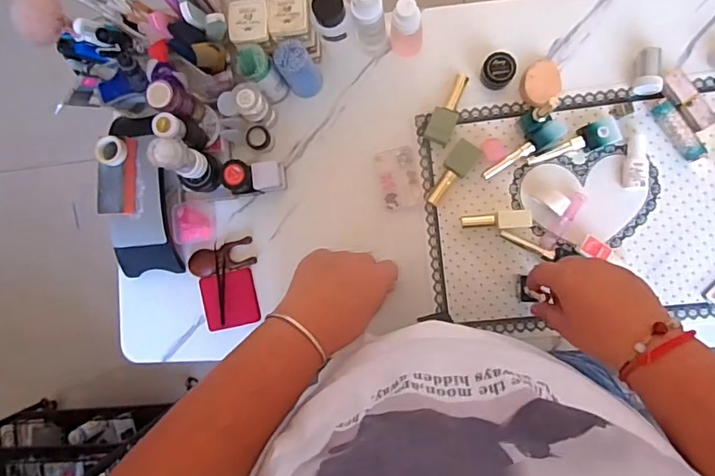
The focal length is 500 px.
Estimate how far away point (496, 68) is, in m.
0.60
